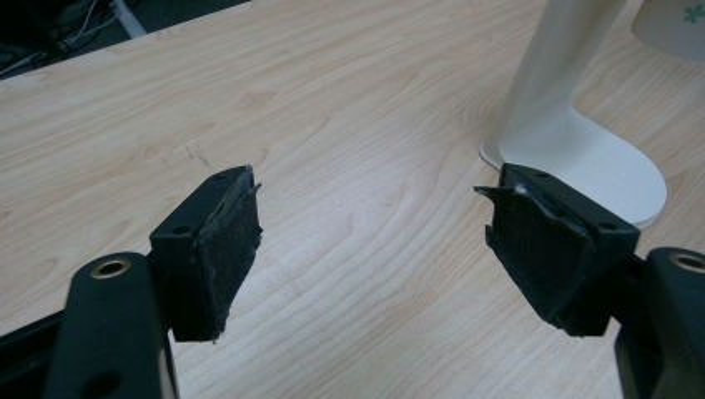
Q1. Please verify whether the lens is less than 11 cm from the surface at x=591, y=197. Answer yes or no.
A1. no

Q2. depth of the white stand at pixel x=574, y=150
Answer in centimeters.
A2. 29.5 cm

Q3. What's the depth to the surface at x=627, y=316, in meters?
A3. 0.071 m

